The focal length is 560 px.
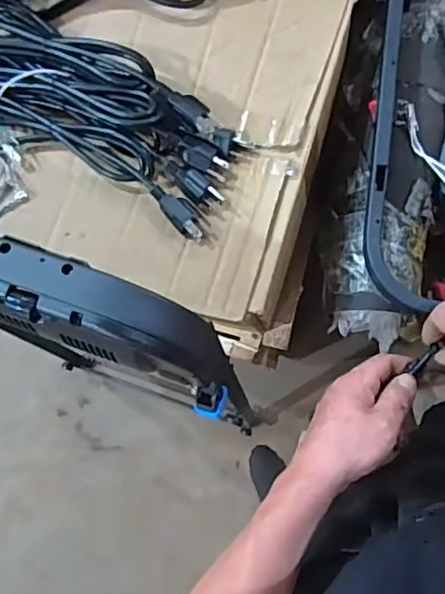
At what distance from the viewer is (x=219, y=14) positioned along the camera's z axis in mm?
581

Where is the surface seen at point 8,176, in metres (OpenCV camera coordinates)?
(-0.216, -0.121, 0.589)

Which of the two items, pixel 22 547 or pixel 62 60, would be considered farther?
pixel 22 547

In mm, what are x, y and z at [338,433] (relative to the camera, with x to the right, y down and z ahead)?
(101, 118, 474)

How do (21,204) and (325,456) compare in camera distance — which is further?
(21,204)

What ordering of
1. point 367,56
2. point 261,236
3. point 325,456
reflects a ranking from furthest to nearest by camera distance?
point 367,56, point 261,236, point 325,456

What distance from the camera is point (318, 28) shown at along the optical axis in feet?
1.845

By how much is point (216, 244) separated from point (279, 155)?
0.106 metres

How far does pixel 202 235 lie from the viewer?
0.550 m

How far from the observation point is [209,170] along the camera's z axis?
0.548 m

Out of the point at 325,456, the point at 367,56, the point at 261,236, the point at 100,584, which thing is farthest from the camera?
the point at 100,584

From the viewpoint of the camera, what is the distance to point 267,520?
1.452 feet

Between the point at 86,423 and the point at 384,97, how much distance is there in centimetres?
119.1

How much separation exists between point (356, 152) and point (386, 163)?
6.2 cm

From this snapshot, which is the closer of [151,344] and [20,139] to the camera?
[151,344]

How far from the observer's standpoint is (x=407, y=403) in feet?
1.630

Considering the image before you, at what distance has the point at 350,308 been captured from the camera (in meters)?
0.589

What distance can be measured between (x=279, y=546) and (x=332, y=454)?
8.6 cm

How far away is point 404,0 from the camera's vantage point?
22.83 inches

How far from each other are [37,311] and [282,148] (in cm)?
28.4

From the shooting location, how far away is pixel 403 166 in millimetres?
580

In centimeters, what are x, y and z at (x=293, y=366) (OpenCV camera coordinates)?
(17.8, 17.4, 136.6)

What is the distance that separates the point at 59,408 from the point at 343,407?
1172mm
